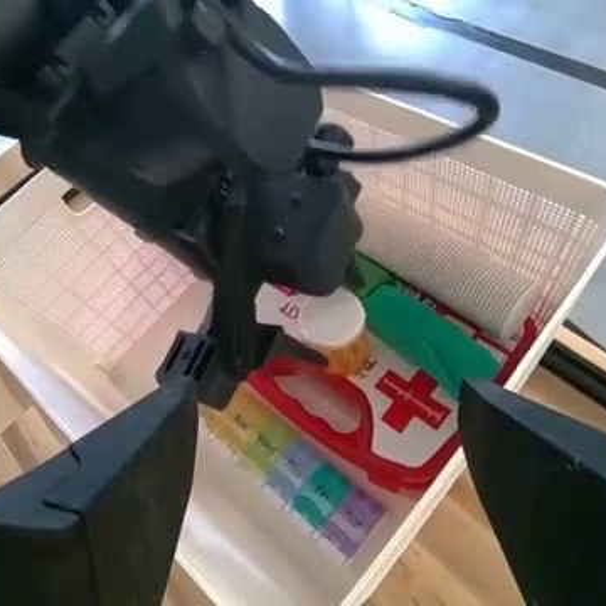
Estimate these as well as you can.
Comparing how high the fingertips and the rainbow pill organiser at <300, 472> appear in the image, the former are higher.
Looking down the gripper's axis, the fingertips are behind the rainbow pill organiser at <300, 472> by 28.8 cm.
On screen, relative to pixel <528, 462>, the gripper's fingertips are higher.
